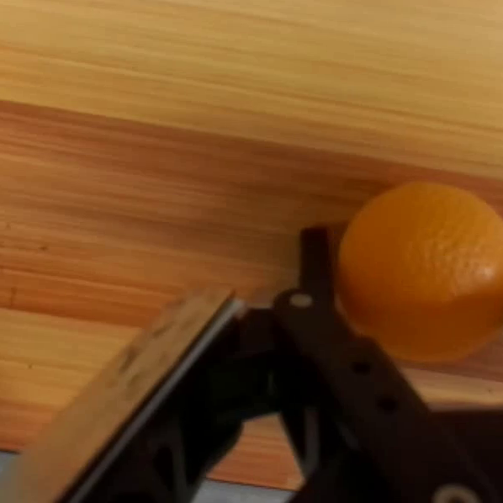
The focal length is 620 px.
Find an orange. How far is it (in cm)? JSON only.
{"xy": [426, 247], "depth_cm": 13.8}
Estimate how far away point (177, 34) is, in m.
0.157
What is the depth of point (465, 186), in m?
0.170
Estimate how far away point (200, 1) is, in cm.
15.4
